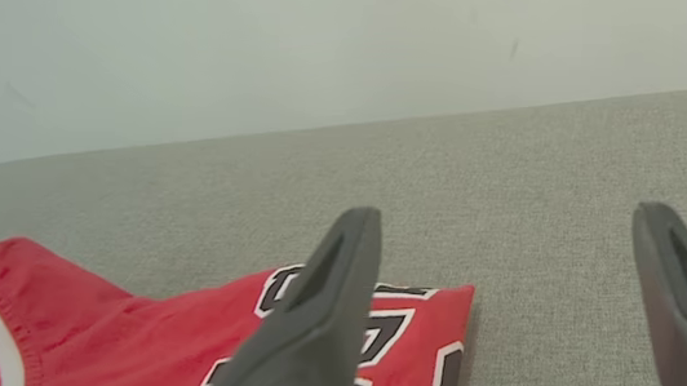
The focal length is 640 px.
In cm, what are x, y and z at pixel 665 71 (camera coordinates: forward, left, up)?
(55.6, -30.2, 12.0)

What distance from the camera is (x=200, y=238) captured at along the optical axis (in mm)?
386

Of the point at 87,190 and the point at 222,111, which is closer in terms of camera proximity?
the point at 87,190

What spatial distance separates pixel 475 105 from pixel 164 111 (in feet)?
1.159

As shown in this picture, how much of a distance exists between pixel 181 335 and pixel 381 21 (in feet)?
1.498

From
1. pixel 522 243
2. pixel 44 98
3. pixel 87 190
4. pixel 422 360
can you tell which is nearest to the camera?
pixel 422 360

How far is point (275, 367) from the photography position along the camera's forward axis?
0.270ft

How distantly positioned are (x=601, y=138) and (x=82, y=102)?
2.089ft

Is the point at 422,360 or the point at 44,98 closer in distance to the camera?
the point at 422,360

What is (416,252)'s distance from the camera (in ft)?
1.013

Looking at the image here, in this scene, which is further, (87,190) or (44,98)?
(44,98)

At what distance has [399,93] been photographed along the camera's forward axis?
0.674 m

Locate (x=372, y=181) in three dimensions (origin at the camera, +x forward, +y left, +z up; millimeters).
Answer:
(392, -18, 8)

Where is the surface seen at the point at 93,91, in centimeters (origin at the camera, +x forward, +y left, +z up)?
(81.0, 26.7, 11.4)

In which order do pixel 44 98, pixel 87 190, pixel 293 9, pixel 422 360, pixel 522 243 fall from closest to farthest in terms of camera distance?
pixel 422 360, pixel 522 243, pixel 87 190, pixel 293 9, pixel 44 98

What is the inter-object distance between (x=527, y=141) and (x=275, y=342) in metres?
0.331

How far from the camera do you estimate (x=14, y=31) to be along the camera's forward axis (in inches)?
31.89

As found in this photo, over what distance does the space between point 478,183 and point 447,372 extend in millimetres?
160

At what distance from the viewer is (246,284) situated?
0.863 feet

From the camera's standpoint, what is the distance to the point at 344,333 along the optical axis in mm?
91

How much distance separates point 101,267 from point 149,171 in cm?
13.7

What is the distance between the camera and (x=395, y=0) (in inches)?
24.84

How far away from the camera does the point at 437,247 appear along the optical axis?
0.307 meters
